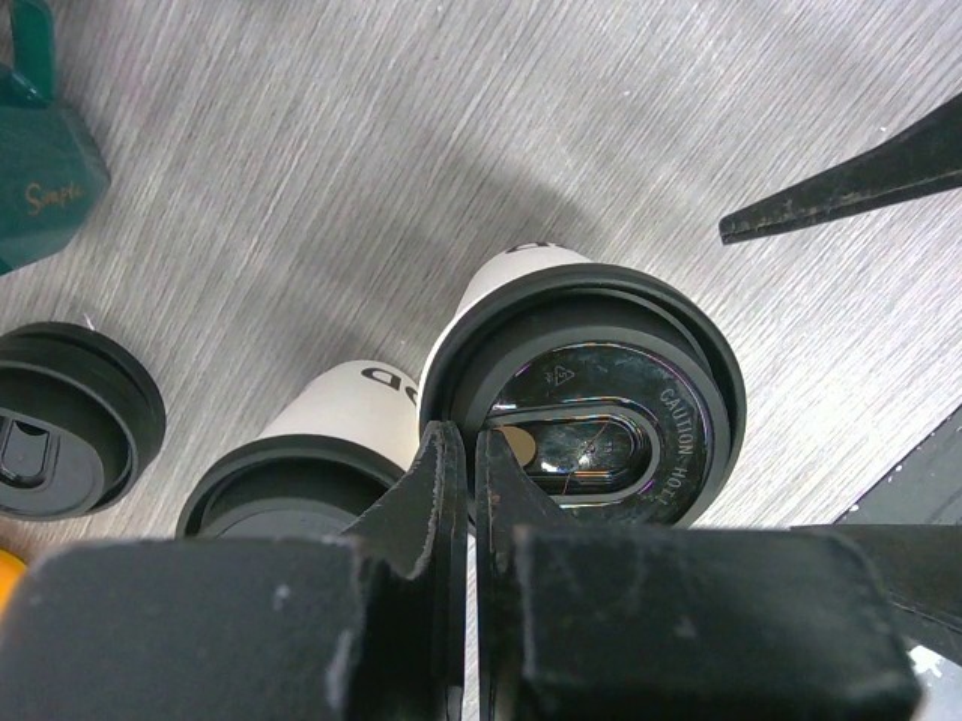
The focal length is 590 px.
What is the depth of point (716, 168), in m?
0.254
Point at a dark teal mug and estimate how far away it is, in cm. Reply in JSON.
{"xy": [54, 176], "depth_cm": 20.5}
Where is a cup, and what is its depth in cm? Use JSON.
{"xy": [609, 383], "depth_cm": 14.2}
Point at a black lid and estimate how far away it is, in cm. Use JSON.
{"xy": [81, 406], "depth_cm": 25.1}
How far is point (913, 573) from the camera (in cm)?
11.3
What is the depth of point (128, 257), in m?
0.265
